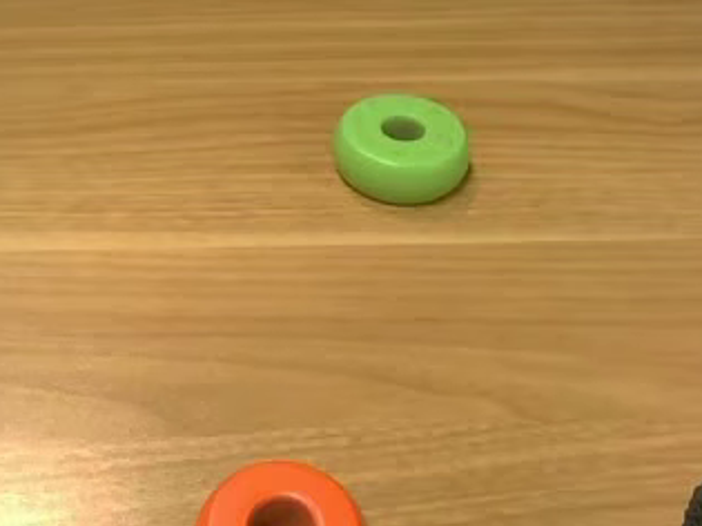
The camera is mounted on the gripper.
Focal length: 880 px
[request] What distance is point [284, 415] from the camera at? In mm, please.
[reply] around 260 mm
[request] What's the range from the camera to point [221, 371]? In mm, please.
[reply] around 269 mm
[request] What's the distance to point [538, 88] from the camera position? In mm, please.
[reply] around 403 mm
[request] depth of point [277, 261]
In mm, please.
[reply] around 307 mm
